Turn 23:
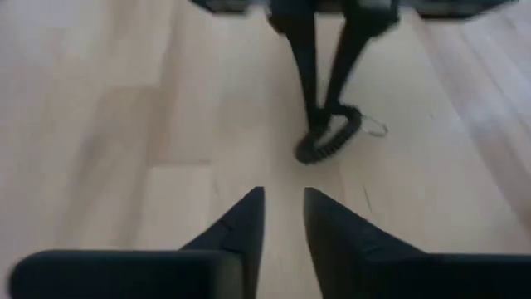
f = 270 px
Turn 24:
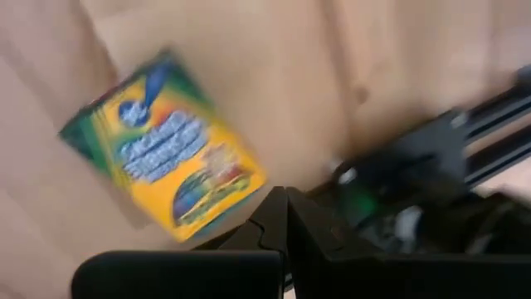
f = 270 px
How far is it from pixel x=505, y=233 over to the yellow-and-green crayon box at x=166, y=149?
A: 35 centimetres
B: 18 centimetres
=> B
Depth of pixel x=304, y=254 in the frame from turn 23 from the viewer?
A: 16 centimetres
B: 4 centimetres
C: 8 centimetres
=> A
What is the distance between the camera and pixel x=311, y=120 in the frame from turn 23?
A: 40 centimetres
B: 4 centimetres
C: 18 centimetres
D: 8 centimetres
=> C
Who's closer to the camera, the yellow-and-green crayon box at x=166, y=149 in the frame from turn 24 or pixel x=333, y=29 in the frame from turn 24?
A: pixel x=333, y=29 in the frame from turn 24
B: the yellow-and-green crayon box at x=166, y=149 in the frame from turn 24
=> B
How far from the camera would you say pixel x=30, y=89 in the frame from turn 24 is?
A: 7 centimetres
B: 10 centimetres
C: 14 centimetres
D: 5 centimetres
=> C
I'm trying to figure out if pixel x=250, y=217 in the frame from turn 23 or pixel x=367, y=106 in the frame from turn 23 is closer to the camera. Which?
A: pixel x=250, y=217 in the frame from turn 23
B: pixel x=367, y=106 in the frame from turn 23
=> A
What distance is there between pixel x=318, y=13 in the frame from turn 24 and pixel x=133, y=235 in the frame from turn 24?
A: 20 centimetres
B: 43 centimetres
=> A
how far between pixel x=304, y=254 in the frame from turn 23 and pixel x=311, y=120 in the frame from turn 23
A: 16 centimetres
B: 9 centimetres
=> B
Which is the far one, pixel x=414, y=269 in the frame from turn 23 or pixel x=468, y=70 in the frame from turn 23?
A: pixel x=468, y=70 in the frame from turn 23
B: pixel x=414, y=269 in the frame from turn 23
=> A
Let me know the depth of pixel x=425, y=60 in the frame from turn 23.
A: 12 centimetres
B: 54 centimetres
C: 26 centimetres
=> C
